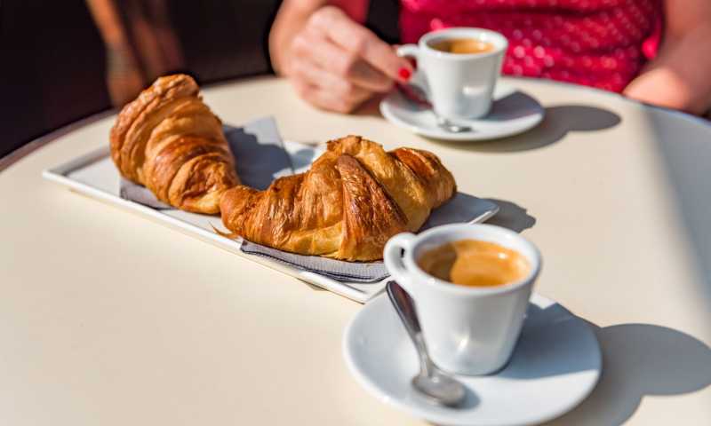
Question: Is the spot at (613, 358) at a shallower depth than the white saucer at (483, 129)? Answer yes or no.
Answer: yes

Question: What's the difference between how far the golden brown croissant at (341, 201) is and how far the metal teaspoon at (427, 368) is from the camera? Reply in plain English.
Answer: My estimate is 4 inches.

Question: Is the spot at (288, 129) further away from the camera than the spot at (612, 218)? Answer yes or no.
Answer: yes

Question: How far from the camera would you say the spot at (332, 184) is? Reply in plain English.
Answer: It's 29 inches away.

